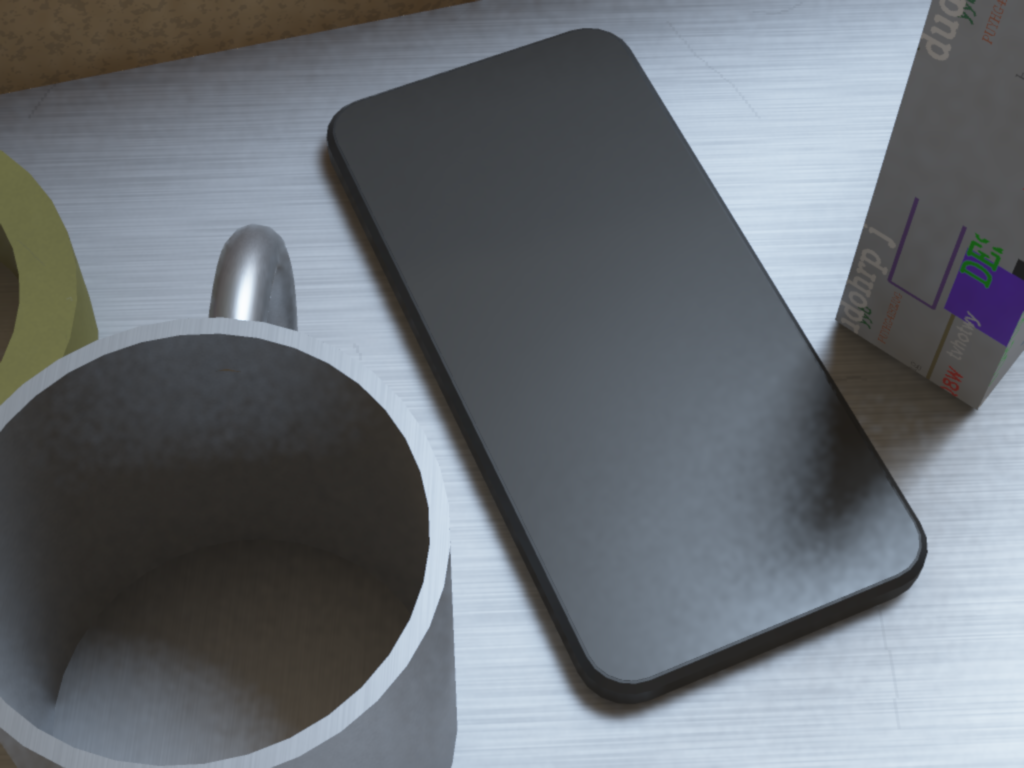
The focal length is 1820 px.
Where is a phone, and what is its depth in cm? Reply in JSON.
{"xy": [621, 366], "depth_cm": 36.6}
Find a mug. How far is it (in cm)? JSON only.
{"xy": [223, 549], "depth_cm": 34.9}
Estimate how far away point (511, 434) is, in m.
0.357
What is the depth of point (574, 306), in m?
0.373
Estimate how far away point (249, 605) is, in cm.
34.3
